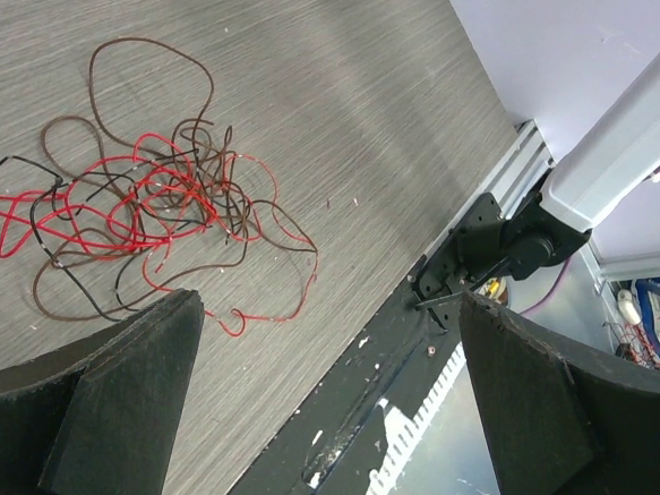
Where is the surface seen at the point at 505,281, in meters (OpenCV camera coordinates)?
(0.229, 0.044, 0.574)

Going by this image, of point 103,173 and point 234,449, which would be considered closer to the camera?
point 103,173

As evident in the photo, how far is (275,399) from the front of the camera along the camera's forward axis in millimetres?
357

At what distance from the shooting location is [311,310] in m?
0.39

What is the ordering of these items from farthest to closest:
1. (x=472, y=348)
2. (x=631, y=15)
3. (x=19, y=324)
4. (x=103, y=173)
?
1. (x=631, y=15)
2. (x=103, y=173)
3. (x=19, y=324)
4. (x=472, y=348)

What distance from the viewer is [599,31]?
1.890 ft

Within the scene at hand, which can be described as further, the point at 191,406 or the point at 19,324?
the point at 191,406

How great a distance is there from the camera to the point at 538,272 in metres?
0.63

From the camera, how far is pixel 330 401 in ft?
1.27

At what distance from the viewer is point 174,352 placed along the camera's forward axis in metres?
0.12

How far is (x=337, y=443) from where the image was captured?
0.38 meters

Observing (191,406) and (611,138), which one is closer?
(191,406)

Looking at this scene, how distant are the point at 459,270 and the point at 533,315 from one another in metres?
0.18

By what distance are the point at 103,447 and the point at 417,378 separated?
0.40 metres

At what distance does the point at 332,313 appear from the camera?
40.4 centimetres

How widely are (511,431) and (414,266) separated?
1.238ft

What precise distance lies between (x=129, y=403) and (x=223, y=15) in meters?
0.38

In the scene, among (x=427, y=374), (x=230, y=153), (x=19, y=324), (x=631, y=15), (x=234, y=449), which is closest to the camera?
(x=19, y=324)

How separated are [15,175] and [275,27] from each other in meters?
0.26

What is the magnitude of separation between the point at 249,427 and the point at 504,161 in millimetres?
501

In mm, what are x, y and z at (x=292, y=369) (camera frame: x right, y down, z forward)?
(-31, 102, 371)

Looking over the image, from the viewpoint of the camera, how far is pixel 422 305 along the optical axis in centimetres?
44.0

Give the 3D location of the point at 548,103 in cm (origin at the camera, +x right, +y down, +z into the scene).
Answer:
(34.0, -22.3, 67.7)
